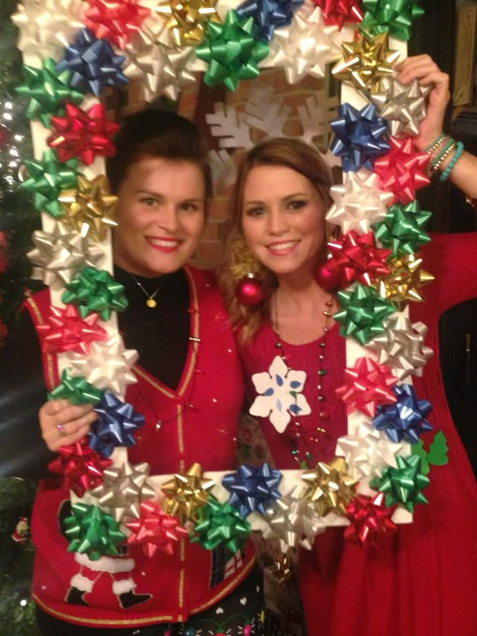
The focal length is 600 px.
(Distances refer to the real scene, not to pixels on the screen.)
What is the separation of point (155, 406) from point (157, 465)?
0.30 ft

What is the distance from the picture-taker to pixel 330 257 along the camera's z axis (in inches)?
34.5

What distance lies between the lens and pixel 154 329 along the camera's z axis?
2.99ft

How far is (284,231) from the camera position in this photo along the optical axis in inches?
35.0

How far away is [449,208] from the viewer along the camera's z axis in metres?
1.40

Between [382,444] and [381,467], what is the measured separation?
0.03m

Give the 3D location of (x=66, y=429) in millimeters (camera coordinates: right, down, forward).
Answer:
(-245, 159, 860)

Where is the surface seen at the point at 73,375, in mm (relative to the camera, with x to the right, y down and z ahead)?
(-234, 81, 856)

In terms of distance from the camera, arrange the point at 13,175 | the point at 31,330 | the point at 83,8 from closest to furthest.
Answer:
the point at 83,8
the point at 31,330
the point at 13,175

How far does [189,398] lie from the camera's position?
915mm

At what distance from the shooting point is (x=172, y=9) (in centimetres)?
80

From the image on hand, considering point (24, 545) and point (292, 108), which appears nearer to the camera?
point (292, 108)

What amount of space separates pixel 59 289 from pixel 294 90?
0.44m

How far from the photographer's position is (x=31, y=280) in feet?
5.01

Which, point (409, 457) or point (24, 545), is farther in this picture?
point (24, 545)

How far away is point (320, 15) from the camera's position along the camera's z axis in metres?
0.83

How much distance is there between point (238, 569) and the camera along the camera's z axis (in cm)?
104

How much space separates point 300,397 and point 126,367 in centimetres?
27

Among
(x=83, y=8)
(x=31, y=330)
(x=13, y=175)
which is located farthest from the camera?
(x=13, y=175)

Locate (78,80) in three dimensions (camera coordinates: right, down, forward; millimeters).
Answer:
(-210, -313, 803)

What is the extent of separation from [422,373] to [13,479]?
41.4 inches

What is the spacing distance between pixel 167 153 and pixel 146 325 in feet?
0.82
